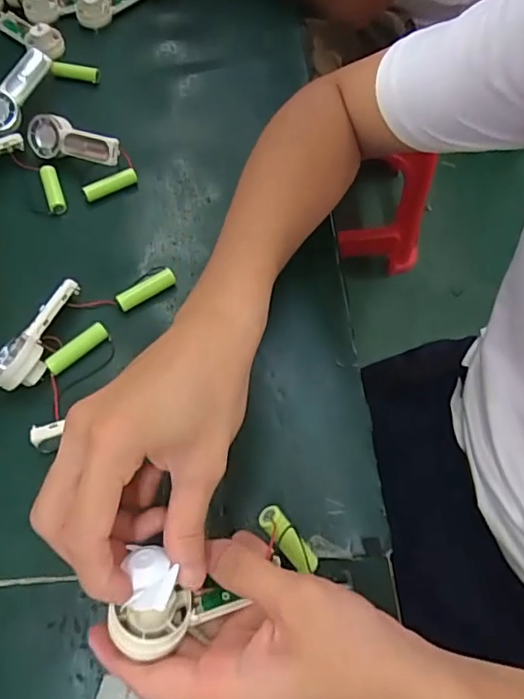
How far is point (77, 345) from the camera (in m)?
0.412
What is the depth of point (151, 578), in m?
0.245
